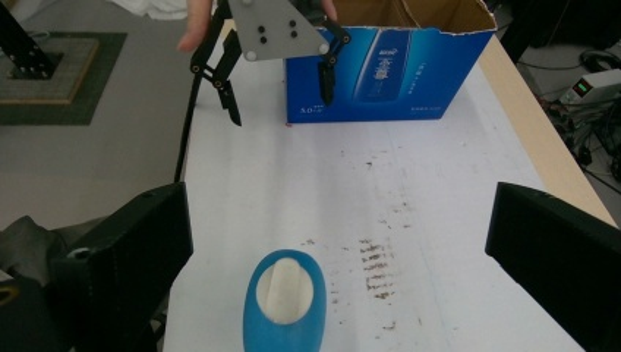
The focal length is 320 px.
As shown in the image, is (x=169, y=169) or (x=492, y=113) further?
(x=169, y=169)

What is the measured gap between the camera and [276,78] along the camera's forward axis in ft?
1.75

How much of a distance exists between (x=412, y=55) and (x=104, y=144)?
126.6cm

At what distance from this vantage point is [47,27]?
1550 mm

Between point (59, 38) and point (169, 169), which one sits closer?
point (169, 169)

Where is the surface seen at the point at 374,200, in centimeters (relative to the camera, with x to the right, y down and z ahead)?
(8.7, 3.1, 42.3)

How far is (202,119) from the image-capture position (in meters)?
0.48

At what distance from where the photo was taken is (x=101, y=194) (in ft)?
3.76

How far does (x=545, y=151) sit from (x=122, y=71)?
160.0cm

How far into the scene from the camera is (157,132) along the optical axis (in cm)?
127.7

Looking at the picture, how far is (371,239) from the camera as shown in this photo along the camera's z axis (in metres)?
0.39

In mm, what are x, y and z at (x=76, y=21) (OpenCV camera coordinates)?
(-1168, -782, 1586)

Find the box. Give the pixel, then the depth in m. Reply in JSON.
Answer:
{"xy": [388, 69], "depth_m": 0.404}

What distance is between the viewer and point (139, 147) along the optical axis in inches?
48.94

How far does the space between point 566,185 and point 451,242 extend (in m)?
0.21

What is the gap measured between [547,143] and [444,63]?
0.795ft

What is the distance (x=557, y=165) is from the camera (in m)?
0.47

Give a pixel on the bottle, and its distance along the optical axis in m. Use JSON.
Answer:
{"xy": [284, 304], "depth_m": 0.172}

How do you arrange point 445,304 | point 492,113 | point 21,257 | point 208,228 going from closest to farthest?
point 445,304 → point 208,228 → point 21,257 → point 492,113
